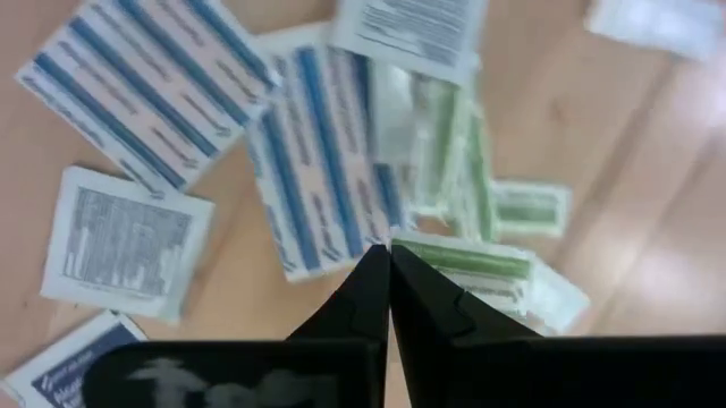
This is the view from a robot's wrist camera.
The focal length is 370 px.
est. distance the text-printed square packet at pixel [125, 245] to the green-printed packet at pixel [477, 266] (millimeters): 137
the text-printed square packet at pixel [125, 245] depth (from camera) (millimeters): 132
the green-printed packet at pixel [477, 266] depth from viewpoint (millimeters): 157
the surface at [231, 273] → the surface at [226, 231] length (millimeters): 17
the surface at [231, 273] distance from viewpoint (millimeters): 141
the surface at [329, 349] z distance from camera (millimeters): 35
camera-to-surface at [583, 190] distance (millimeters): 159
viewer distance to the surface at [327, 59] (millimeters): 128
